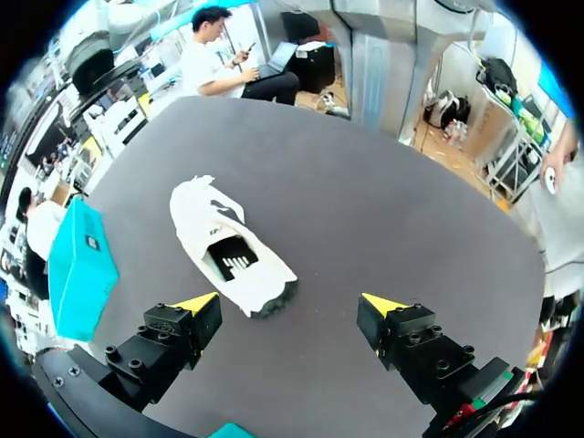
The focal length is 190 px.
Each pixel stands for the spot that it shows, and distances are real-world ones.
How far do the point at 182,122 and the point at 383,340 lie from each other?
784mm

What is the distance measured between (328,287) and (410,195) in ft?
0.741

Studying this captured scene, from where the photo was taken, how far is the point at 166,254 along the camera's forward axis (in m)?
0.328

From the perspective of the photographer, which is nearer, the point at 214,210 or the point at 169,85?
the point at 214,210

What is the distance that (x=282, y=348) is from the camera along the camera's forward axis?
0.765 feet

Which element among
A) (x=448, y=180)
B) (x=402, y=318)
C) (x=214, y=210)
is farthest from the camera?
(x=448, y=180)

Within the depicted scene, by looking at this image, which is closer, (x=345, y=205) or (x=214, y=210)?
(x=214, y=210)

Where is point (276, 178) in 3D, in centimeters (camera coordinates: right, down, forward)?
(-2.6, -8.7, 36.4)

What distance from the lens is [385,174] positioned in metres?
0.334

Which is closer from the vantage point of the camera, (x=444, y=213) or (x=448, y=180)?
(x=444, y=213)

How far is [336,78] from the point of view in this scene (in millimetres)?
1945

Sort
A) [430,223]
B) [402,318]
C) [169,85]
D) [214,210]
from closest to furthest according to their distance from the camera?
1. [402,318]
2. [214,210]
3. [430,223]
4. [169,85]

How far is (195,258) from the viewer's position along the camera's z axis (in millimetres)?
215

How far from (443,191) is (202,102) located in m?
0.846

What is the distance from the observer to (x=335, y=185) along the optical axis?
0.338 meters

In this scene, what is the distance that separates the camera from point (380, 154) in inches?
14.05

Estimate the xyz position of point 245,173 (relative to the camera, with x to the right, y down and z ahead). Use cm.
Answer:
(-9.1, -10.2, 38.2)

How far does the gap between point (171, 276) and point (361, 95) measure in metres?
0.808

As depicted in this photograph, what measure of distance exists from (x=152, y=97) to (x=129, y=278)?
521.0 cm

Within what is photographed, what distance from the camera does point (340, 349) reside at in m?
0.221

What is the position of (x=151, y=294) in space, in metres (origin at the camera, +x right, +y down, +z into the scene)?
(-0.279, 0.142, 0.294)

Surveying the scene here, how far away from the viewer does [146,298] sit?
29.0 cm

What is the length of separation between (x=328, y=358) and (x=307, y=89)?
2.340m
